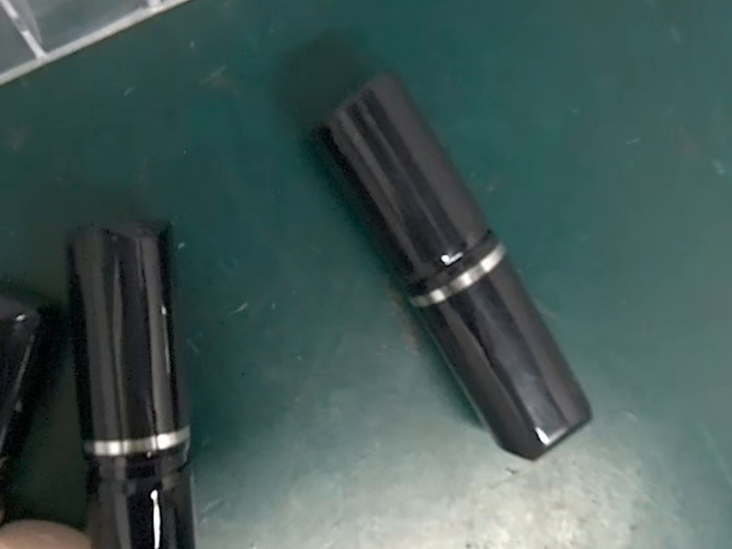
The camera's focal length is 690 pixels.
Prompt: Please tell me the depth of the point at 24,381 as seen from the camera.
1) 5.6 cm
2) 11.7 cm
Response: 2) 11.7 cm

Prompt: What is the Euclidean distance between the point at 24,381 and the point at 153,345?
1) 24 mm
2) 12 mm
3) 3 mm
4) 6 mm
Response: 1) 24 mm

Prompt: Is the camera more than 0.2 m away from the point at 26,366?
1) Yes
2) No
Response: 2) No

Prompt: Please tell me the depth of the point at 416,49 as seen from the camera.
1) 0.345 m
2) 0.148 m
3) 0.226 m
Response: 2) 0.148 m

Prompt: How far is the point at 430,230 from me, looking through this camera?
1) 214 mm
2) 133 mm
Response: 2) 133 mm

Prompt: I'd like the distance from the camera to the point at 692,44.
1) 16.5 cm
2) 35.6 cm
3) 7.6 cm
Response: 1) 16.5 cm

